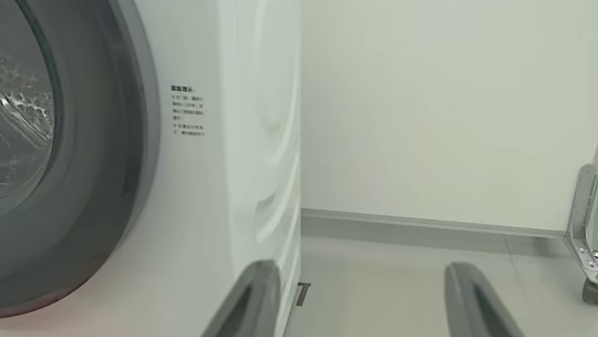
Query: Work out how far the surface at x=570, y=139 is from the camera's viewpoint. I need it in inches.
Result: approx. 40.0 inches
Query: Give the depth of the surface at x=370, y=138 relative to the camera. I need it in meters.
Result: approx. 1.105 meters
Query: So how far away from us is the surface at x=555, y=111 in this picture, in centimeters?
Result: approx. 100.8 centimeters
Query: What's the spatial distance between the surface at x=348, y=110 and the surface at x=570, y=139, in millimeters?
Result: approx. 427 millimeters
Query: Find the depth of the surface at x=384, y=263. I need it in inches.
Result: approx. 44.7 inches
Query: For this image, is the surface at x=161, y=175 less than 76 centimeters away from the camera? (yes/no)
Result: yes
